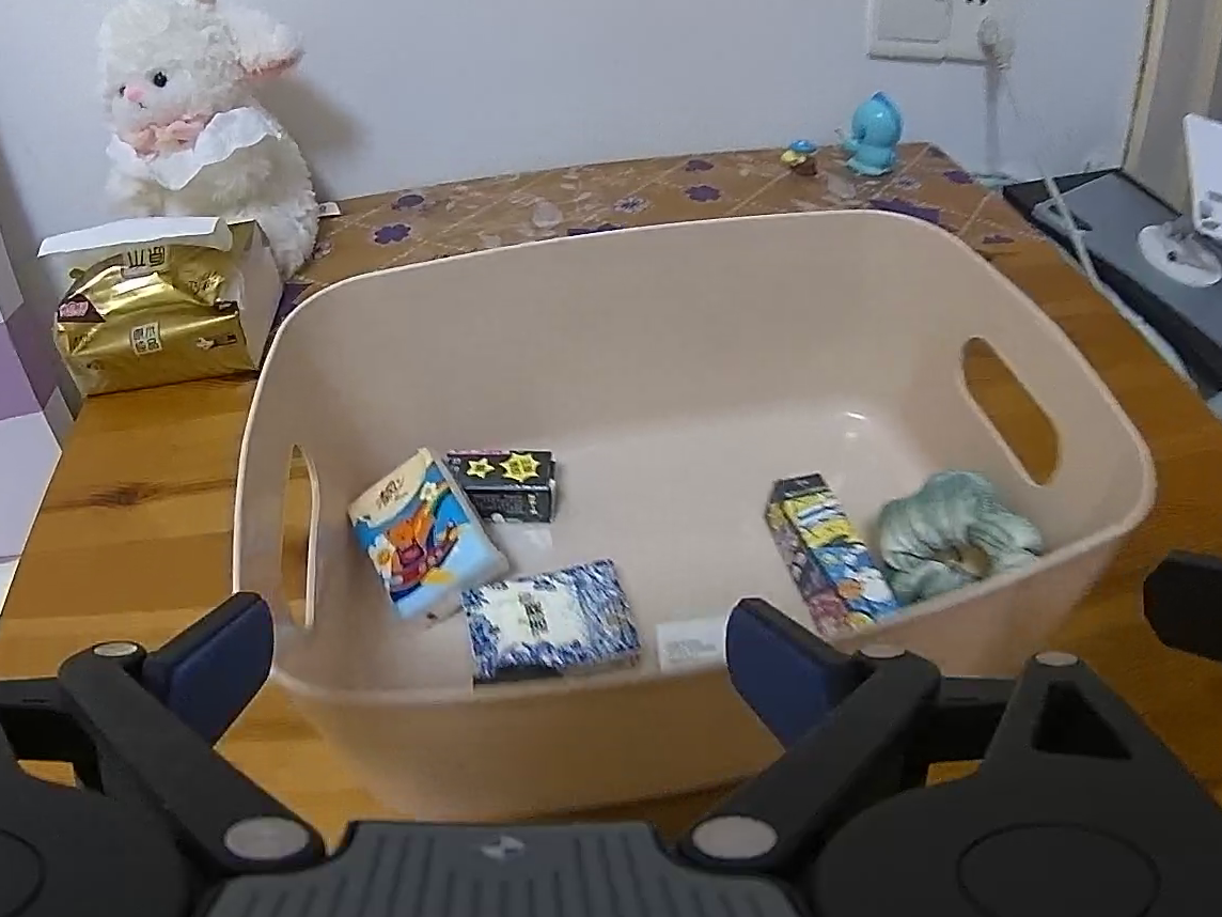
1. If you flipped this picture across its vertical axis, on which side of the blue figurine would the orange-blue tissue pack near (425,535) be: right or left?
right
2. Would the test x < width / 2 evaluate to true for the blue figurine?
no
3. Reading the picture like a line of English text, which of the white plush lamb or the green scrunchie would you reach last?
the green scrunchie
4. Ranking the objects by how close they appear to the image's bottom edge, closest first, does the gold tissue pack near (154,322) rank above the orange-blue tissue pack near (425,535)?
no
5. Turning the picture a quarter turn clockwise, is the orange-blue tissue pack near (425,535) then above or below the green scrunchie?
above
6. If someone looks at a mirrored copy of this photo, which side, left or right, should they search for the white plush lamb?
right
